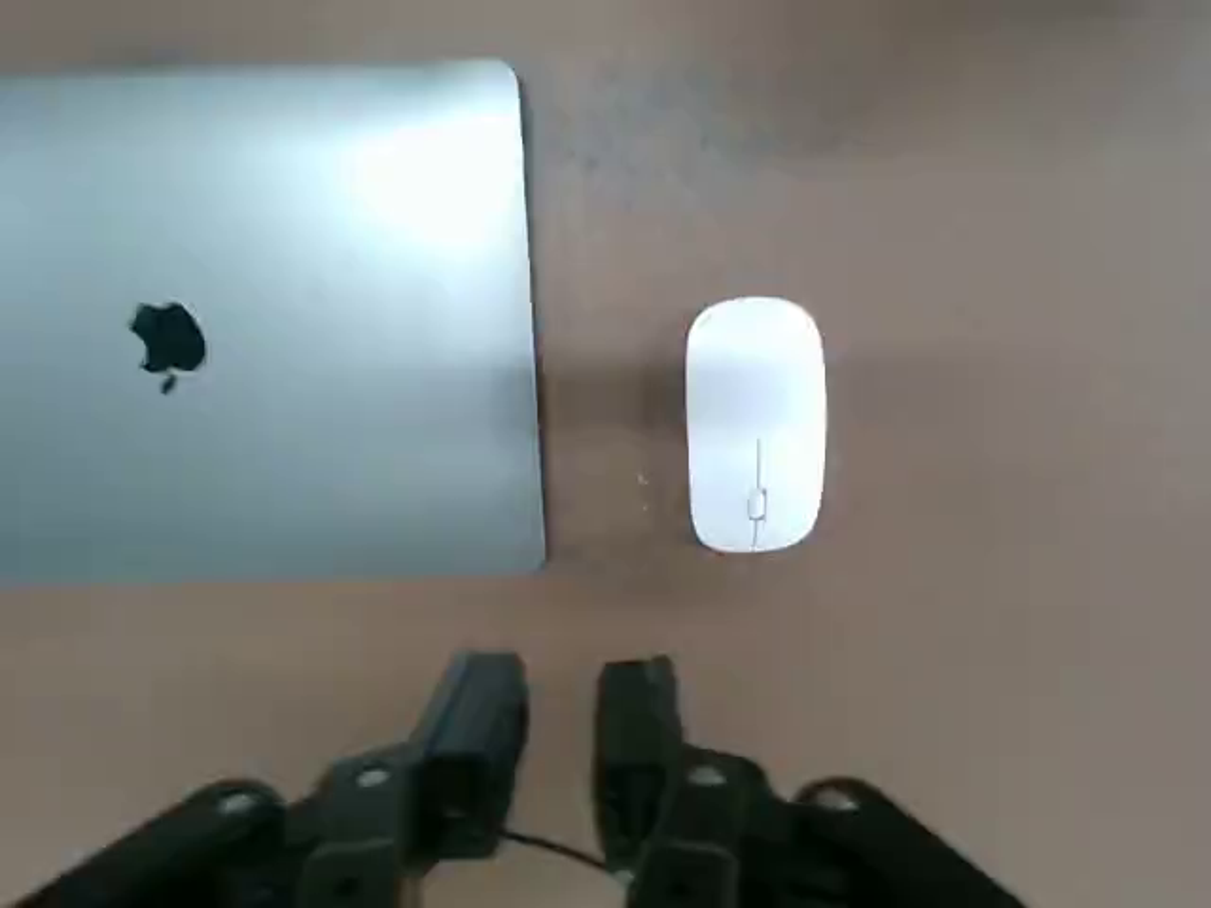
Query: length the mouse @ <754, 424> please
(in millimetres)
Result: 111 mm
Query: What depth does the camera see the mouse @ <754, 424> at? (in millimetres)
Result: 313 mm
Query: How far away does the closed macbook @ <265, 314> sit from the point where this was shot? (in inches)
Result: 12 in
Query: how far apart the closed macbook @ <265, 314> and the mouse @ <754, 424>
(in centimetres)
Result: 21 cm
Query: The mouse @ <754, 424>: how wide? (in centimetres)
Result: 6 cm
